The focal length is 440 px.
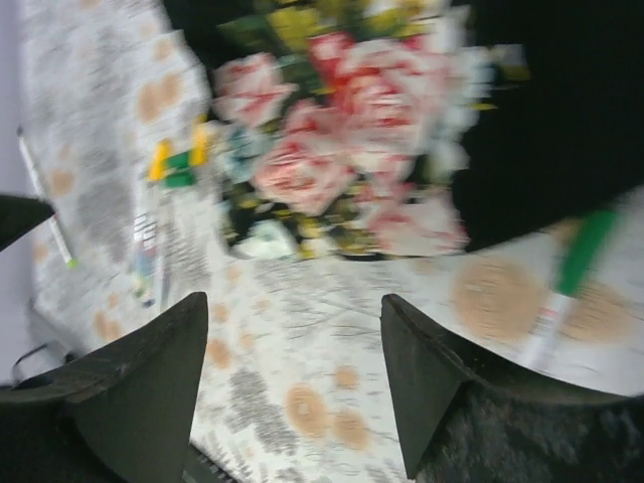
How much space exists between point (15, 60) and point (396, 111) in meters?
0.722

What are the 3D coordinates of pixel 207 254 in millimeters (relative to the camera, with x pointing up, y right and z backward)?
(-11, -104, -391)

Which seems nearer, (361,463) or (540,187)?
(540,187)

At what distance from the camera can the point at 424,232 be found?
0.221 meters

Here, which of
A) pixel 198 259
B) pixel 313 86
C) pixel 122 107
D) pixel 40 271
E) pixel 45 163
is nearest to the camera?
pixel 313 86

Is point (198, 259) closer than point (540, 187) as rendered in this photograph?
No

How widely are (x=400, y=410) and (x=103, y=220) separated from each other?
50.0 centimetres

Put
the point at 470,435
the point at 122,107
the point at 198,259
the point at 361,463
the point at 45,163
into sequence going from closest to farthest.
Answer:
the point at 470,435 → the point at 361,463 → the point at 198,259 → the point at 122,107 → the point at 45,163

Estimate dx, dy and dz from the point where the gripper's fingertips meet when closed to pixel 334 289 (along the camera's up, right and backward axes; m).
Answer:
(-0.014, 0.018, -0.153)

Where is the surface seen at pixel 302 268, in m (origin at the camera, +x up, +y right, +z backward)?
(-0.020, -0.015, -0.319)

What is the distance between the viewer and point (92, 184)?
1.731 feet

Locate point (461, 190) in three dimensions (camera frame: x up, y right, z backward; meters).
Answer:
(0.023, 0.063, -0.203)

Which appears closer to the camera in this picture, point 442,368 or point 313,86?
point 442,368

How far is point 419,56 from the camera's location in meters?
0.225

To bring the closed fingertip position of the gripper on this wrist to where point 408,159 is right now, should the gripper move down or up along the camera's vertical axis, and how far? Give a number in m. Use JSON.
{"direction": "up", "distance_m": 0.063}

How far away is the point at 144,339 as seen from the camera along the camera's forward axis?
0.095 m

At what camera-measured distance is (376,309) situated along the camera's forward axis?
11.12 inches

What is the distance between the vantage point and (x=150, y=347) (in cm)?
8.9

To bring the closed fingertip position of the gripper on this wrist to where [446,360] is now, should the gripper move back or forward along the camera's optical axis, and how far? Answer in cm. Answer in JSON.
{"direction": "back", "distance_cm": 6.2}

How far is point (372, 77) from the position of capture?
0.238 metres

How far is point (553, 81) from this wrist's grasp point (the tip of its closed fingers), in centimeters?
13.1

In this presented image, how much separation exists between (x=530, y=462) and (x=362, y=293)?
0.229 m

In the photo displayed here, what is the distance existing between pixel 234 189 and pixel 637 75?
210mm

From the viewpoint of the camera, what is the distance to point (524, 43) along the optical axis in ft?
0.576

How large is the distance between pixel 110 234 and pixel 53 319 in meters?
0.280

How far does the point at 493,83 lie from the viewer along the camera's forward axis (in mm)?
183

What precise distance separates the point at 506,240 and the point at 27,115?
2.397 feet
